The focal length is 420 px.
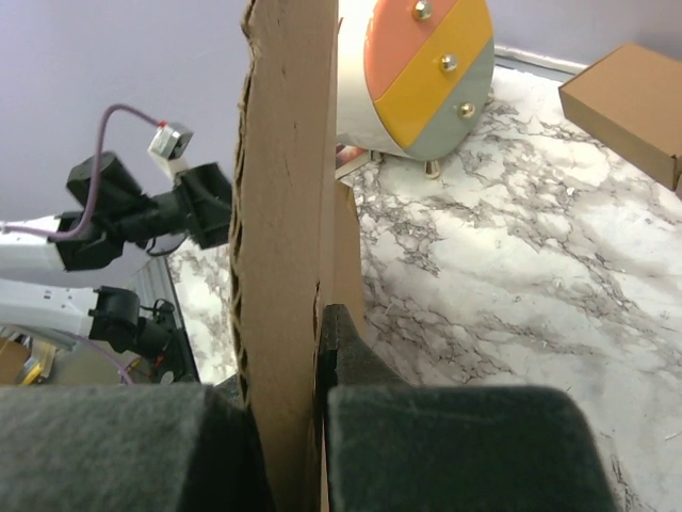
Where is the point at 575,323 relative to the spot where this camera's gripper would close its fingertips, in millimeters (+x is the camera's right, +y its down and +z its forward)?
(238, 47, 265)

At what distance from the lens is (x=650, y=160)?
43.3cm

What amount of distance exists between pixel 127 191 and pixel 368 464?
542mm

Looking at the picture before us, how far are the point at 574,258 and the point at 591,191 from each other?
9.1cm

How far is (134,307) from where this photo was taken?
693 mm

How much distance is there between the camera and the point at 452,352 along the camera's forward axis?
46.7 centimetres

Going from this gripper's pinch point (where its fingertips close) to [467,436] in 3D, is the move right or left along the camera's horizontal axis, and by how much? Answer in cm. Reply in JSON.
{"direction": "right", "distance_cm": 1.6}

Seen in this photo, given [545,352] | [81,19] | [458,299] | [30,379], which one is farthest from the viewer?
[30,379]

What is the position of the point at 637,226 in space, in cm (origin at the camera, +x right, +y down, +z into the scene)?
(30.6, -3.2, 43.1)

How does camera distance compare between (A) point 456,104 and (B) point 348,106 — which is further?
(A) point 456,104

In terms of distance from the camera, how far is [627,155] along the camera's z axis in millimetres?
468

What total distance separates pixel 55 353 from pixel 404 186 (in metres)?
0.913

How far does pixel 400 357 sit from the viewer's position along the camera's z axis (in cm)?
49.8

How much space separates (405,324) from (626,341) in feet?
0.751

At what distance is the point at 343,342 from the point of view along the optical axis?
103 millimetres

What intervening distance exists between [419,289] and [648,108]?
0.317 meters

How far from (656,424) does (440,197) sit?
0.361 m

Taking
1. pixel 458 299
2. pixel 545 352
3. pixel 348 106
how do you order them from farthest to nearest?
pixel 348 106, pixel 458 299, pixel 545 352

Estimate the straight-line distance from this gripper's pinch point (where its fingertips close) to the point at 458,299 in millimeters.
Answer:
379

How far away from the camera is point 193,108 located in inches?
33.51

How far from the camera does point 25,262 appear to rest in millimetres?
539

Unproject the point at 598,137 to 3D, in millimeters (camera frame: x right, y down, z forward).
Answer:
(310, -146, 504)

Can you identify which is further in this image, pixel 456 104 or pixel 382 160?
pixel 382 160

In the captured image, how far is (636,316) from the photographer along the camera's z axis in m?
0.389

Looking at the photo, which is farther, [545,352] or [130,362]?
[130,362]

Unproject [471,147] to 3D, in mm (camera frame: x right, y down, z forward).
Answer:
(190, -163, 619)

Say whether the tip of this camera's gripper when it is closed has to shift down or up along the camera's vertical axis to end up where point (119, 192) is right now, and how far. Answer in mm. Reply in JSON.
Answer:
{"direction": "up", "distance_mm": 95}
